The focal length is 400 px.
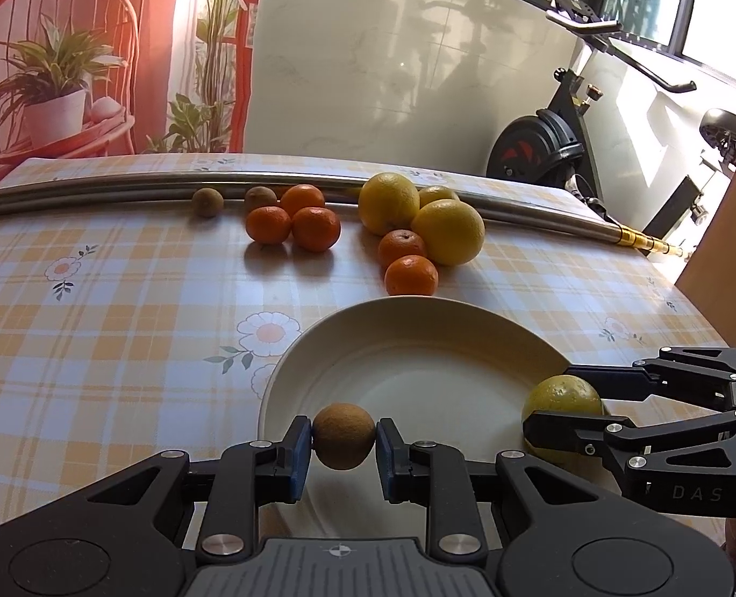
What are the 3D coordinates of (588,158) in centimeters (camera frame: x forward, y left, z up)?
(103.7, -66.9, 43.3)

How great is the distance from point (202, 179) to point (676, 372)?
1.275 feet

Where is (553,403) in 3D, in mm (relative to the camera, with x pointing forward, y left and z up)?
(188, -97, -52)

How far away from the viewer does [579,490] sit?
72mm

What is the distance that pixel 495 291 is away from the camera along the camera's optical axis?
1.082ft

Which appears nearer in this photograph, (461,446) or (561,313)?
(461,446)

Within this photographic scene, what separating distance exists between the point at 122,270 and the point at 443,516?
0.28m

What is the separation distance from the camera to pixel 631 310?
1.208 ft

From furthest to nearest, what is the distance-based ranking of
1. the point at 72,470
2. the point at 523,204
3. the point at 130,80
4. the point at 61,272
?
the point at 130,80
the point at 523,204
the point at 61,272
the point at 72,470

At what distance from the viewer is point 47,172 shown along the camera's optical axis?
0.37 meters

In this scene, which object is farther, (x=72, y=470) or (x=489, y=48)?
(x=489, y=48)

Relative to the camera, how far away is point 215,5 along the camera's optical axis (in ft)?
2.50

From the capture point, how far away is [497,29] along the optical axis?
1.26 metres

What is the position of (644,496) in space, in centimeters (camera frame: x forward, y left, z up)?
(10.8, -10.3, -6.9)

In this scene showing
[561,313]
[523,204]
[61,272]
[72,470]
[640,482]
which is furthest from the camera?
[523,204]

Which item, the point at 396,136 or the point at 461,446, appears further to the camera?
the point at 396,136

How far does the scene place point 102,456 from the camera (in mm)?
148

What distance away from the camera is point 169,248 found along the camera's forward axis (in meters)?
0.28

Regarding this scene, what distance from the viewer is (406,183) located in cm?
33.8

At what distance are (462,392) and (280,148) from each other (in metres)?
1.34

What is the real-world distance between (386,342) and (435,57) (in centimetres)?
143.6

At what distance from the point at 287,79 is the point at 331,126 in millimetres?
247

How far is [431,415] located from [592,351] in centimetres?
17.4
